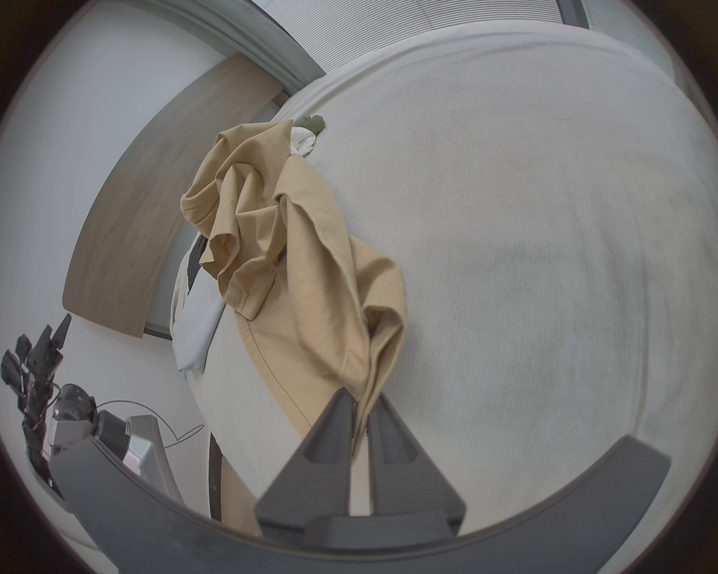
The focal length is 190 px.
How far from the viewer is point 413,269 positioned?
128 mm

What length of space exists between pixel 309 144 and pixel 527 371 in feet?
1.35

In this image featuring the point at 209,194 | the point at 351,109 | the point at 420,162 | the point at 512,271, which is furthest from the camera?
the point at 351,109

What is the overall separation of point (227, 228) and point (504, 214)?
216 millimetres

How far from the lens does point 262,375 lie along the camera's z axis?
0.17 m

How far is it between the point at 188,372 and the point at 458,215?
0.55 m

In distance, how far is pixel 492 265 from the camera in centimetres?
10.0

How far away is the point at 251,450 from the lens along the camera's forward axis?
153mm

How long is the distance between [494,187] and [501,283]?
7.2 cm

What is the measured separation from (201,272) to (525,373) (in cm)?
49.4

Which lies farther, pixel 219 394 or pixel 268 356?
pixel 219 394

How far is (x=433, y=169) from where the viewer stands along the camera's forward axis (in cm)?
14.3

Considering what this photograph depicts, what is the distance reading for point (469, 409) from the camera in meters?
0.08

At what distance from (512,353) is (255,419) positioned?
0.735 feet

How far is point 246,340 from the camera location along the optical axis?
192mm

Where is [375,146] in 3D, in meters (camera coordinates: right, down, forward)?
(0.020, -0.166, 0.196)

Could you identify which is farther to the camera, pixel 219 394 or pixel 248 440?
pixel 219 394

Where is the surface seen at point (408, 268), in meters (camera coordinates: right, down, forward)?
(0.034, -0.013, 0.130)

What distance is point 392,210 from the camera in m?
0.15

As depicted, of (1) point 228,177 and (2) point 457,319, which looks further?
(1) point 228,177

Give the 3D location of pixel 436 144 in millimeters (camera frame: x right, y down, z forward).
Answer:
(74, -135, 149)

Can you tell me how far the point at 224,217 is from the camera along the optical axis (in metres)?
0.15

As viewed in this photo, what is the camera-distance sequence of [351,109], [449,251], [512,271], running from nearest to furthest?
[512,271] → [449,251] → [351,109]
